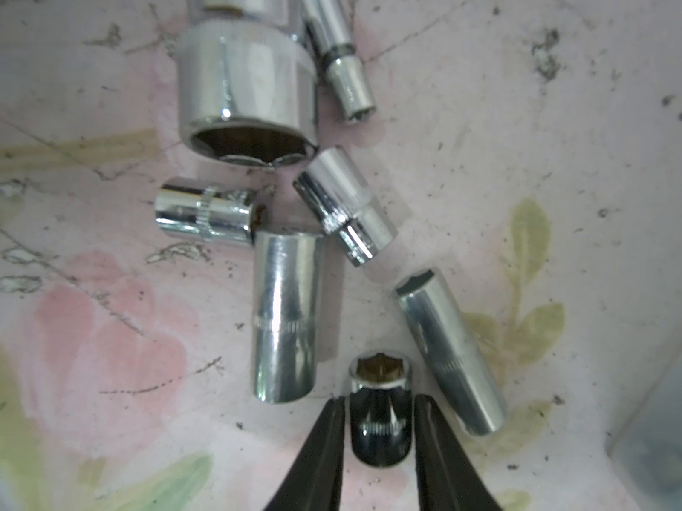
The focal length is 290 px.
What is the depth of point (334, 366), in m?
0.100
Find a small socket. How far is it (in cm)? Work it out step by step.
Location: (380, 425)
Edge pixels: (349, 409), (412, 409)
Apparent size = 412 − 349 = 63 px
Actual size ≈ 1.9 cm
Depth = focal length × actual size ÷ apparent size = 290 × 1.9 ÷ 63 = 8.7 cm
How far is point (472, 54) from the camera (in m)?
0.084
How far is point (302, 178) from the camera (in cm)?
7.6
